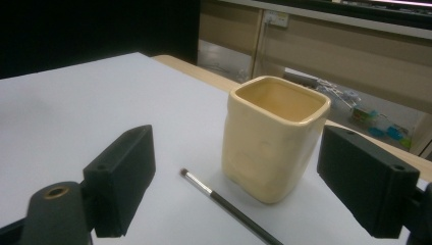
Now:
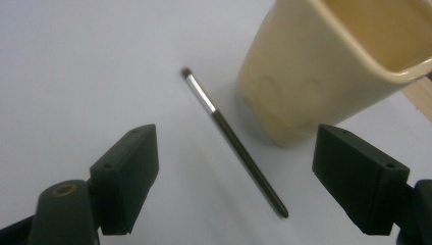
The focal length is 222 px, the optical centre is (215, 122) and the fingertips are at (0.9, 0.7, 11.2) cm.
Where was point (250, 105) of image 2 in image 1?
[236, 181]
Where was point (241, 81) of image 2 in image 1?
[225, 165]
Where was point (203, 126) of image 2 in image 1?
[205, 205]
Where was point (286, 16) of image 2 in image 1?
[235, 114]
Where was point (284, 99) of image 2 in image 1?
[254, 162]
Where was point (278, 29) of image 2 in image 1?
[234, 121]
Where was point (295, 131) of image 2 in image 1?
[273, 183]
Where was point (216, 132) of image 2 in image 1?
[217, 207]
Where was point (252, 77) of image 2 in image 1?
[230, 159]
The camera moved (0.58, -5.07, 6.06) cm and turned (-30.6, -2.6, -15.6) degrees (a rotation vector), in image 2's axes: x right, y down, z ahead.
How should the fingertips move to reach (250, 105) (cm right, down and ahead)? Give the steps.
Same point in image 1: (236, 181)
Lens distortion: small
Corrected for the turn = (236, 181) rotated by (30.6, 2.6, 15.6) degrees = (246, 66)
Parallax in y = 66 − 105 = -39 px
Pixels from centre = 66 − 122 = -56 px
Depth = (focal length × move down − pixels from centre × move ahead) ÷ parallax = (222 × (-5.07) − (-56) × 6.06) ÷ (-39) = (-1125.54 − (-339.36)) ÷ (-39) = -786.18 ÷ (-39) = 20.2 cm
Right of the camera = (x − centre x) × depth ÷ focal length = (250 − 215) × 20.2 ÷ 222 = 3.2 cm
Down from the camera = (y − centre y) × depth ÷ focal length = (105 − 122) × 20.2 ÷ 222 = -1.5 cm
From the fingertips = (right, down, depth) − fingertips = (3.2, -1.5, 20.2) − (0.9, 0.7, 11.2) = (2.3, -2.2, 9.0) cm
Would closing now pinch that exact spot? no
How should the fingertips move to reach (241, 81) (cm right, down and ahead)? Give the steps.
Same point in image 1: (225, 165)
Lens distortion: small
Corrected for the turn = (225, 165) rotated by (30.6, 2.6, 15.6) degrees = (240, 47)
Parallax in y = 47 − 81 = -34 px
Pixels from centre = 47 − 122 = -75 px
Depth = (focal length × move down − pixels from centre × move ahead) ÷ parallax = (222 × (-5.07) − (-75) × 6.06) ÷ (-34) = (-1125.54 − (-454.5)) ÷ (-34) = -671.04 ÷ (-34) = 19.7 cm
Right of the camera = (x − centre x) × depth ÷ focal length = (241 − 215) × 19.7 ÷ 222 = 2.3 cm
Down from the camera = (y − centre y) × depth ÷ focal length = (81 − 122) × 19.7 ÷ 222 = -3.6 cm
From the fingertips = (right, down, depth) − fingertips = (2.3, -3.6, 19.7) − (0.9, 0.7, 11.2) = (1.4, -4.3, 8.5) cm
Would closing now pinch that exact spot? no
